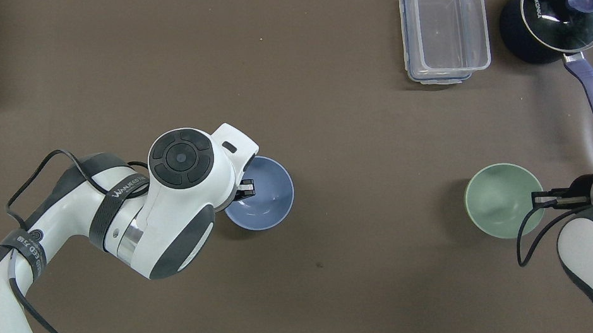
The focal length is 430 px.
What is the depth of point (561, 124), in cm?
86.1
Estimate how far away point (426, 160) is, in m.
0.855
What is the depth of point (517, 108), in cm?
87.5
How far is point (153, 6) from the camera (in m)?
0.891
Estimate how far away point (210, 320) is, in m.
0.819
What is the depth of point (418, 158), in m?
0.854
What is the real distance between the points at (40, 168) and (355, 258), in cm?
64.1
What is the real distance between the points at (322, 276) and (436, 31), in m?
0.547
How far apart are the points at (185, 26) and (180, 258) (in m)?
0.561
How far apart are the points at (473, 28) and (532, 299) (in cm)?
54.2
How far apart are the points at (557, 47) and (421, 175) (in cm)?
34.9
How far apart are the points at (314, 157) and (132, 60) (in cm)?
41.8
